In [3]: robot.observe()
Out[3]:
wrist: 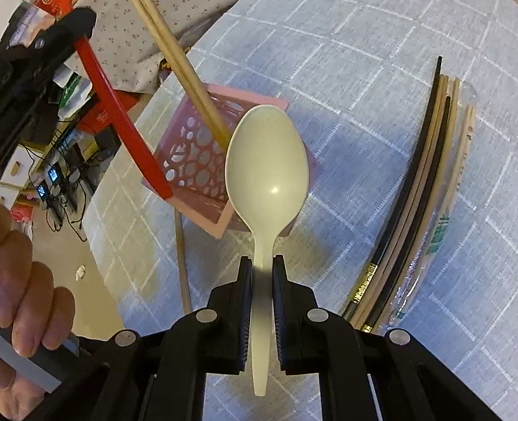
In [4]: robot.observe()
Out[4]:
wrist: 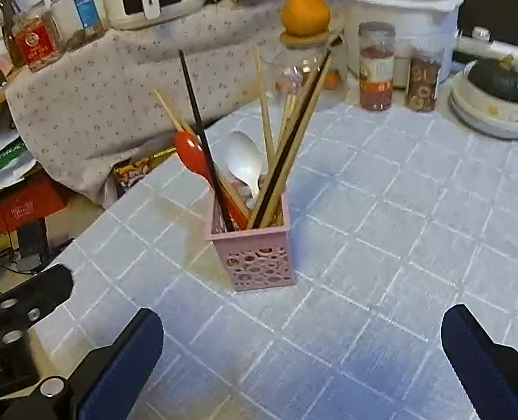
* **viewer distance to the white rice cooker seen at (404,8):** 46.3 centimeters.
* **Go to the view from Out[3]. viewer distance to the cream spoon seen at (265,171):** 10.7 centimeters.
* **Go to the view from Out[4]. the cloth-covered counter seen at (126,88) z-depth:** 72.6 centimeters.
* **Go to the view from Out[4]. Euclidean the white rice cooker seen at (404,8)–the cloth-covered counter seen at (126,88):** 59.1 centimeters.
